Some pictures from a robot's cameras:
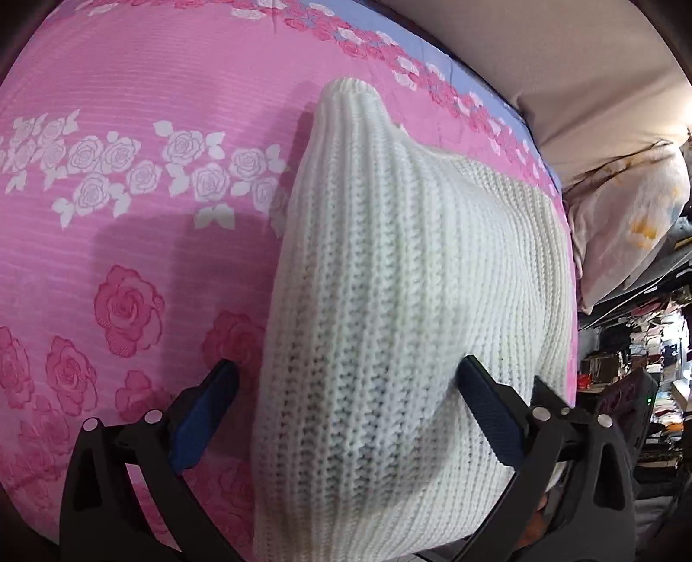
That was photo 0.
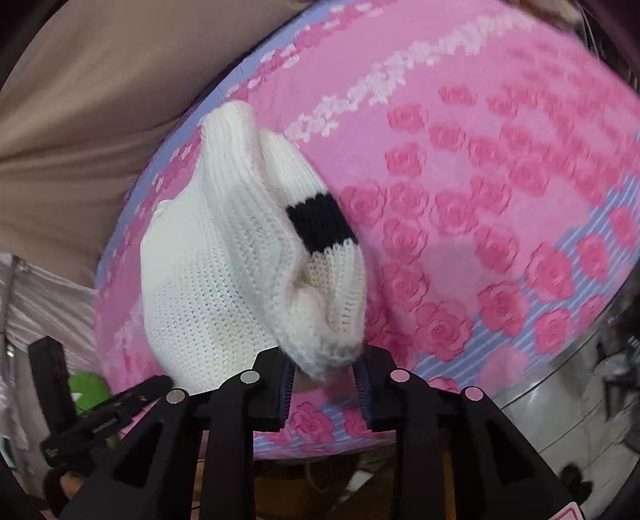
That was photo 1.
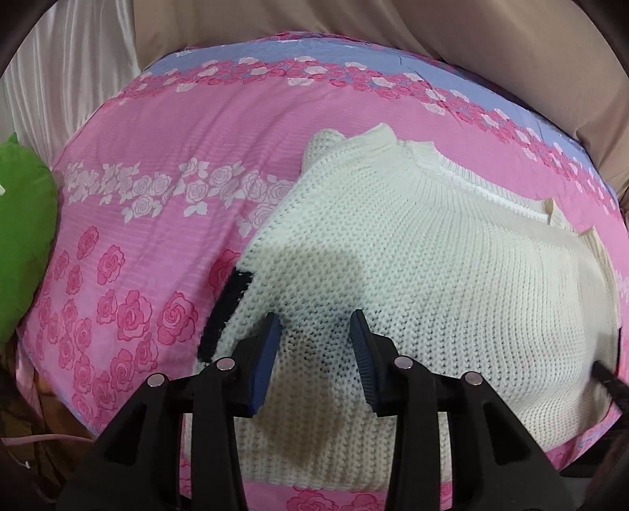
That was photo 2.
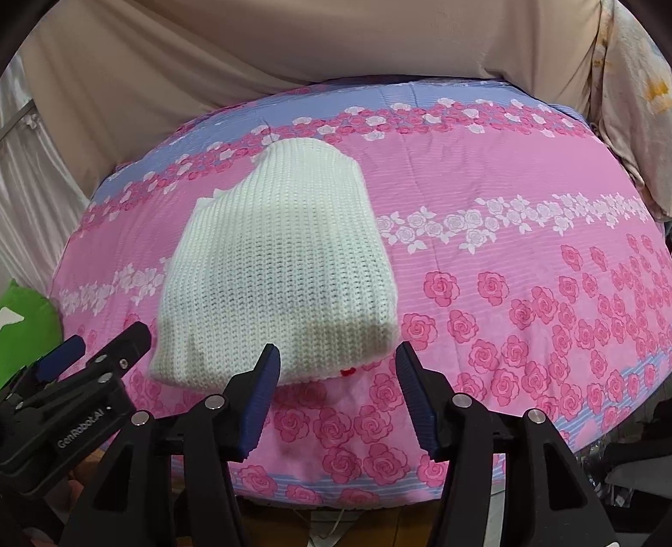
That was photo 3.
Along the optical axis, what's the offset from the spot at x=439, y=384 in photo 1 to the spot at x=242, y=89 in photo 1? about 9 inches
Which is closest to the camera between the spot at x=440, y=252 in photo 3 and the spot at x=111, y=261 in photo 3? the spot at x=440, y=252 in photo 3
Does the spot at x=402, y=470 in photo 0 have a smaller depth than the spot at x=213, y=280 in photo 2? yes
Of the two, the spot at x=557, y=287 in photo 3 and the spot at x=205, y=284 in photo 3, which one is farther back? the spot at x=557, y=287 in photo 3
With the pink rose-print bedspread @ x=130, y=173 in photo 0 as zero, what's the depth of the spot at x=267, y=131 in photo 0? about 2 inches
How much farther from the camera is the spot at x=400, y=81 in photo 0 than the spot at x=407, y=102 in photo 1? 2 inches
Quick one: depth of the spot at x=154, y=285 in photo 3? about 12 inches
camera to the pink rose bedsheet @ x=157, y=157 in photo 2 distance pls about 8 inches
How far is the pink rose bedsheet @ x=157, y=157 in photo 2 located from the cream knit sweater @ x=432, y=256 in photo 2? about 11 inches
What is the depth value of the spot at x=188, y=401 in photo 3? about 8 inches
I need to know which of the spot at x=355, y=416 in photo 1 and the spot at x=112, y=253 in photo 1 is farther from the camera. the spot at x=112, y=253 in photo 1
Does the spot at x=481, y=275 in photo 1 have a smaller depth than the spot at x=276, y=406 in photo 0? no
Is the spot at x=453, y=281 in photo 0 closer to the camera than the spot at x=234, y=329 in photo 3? yes
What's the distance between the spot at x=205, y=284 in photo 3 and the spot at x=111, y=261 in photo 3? about 14 inches
